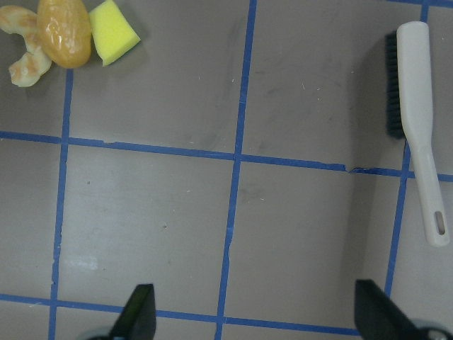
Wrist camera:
Q1. Which way does the potato travel if it's shoved inward, toward the photo's middle, left or right?
A1. Right

Q2. To tow the potato toward the nearer side edge of the picture, do you pull it left?
A2. Yes

